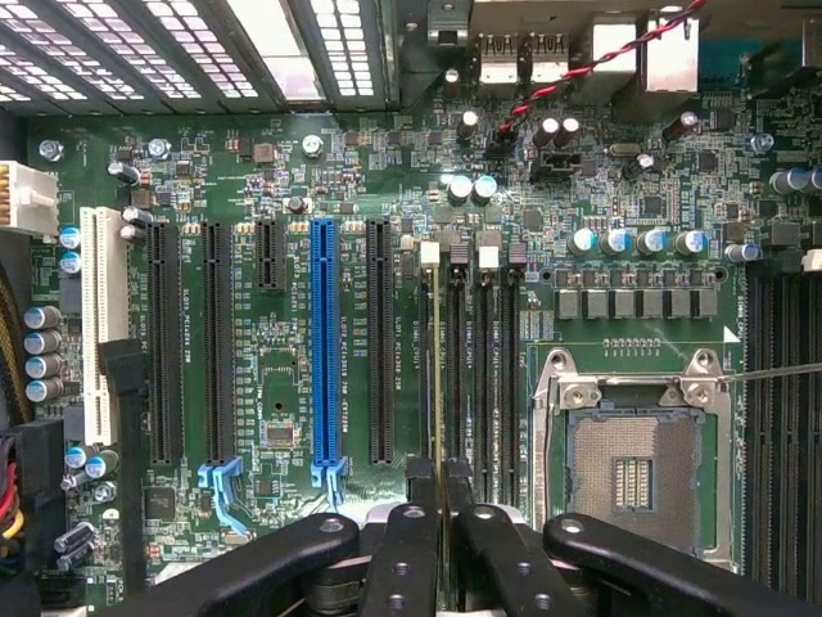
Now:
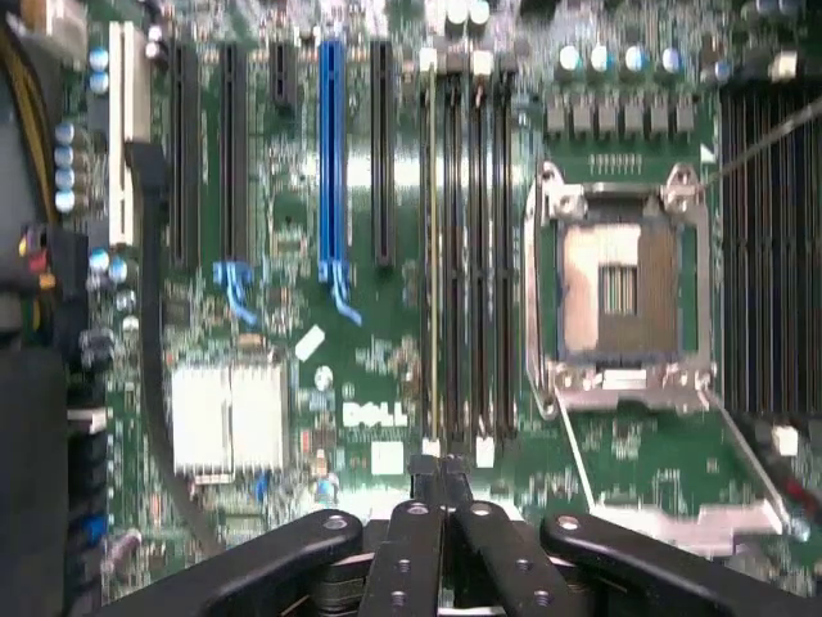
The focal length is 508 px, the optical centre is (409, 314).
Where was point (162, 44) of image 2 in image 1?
[138, 223]
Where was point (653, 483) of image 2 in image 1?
out of view
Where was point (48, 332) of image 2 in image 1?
[19, 553]
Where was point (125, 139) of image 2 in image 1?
[99, 337]
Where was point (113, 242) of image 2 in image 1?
[89, 442]
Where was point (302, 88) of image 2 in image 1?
[292, 262]
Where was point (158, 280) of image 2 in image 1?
[139, 475]
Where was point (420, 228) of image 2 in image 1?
[421, 417]
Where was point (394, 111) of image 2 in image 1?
[392, 288]
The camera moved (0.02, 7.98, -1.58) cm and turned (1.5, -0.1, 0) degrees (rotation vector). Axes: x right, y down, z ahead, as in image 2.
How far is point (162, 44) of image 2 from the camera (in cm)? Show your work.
In image 1: (138, 223)
Lens distortion: small
Corrected for the turn = (138, 223) rotated by (-1.5, 0.1, 0) degrees = (140, 237)
Disparity in y = 237 - 44 = 193 px
Pixels from centre = 237 - 314 = -77 px
Depth = (focal length · move down - pixels from centre · move ahead) / disparity = (508 · 7.98 - (-77) · (-1.58)) / 193 = (4053.84 - 121.66) / 193 = 3932.18 / 193 = 20.4 cm
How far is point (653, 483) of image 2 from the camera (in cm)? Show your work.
In image 1: out of view, so can't triangulate
Depth ≈ 20.8 cm
